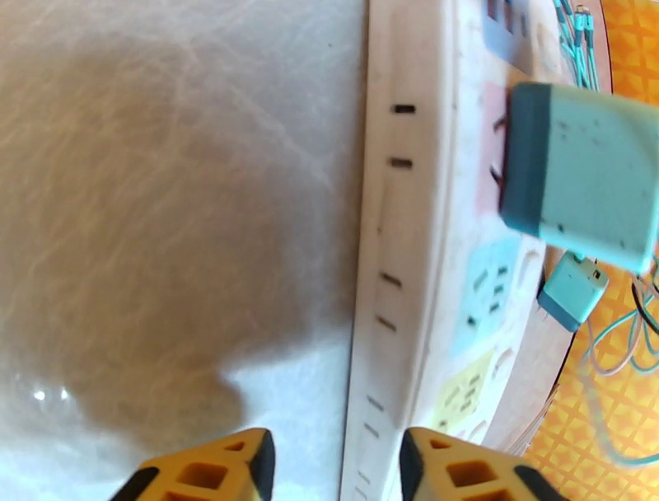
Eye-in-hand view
1. Need depth of pixel (524, 99) from the camera. (Unit: mm) Return JSON.
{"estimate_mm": 68}
2. For the log: distance between pixel (572, 446) and pixel (502, 212), in mm? Return JSON.
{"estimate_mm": 690}
3. Distance of pixel (315, 14) relative to pixel (236, 440), in mm? Return JSON.
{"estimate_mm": 109}
4. For the log: distance between pixel (100, 475) and pixel (524, 99), in mm? Return JSON.
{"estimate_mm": 157}
5. Along the viewing direction, how far away is pixel (572, 446), in mm? Return JSON.
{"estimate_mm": 473}
6. How far from the camera would you say pixel (236, 440) is, in mm? Return JSON.
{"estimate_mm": 78}
7. In this picture, how far from the camera is pixel (266, 435), in mm? Return JSON.
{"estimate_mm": 83}
8. How far away does pixel (502, 212) sit from the point where this was shot, in mm? Return JSON.
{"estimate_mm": 83}
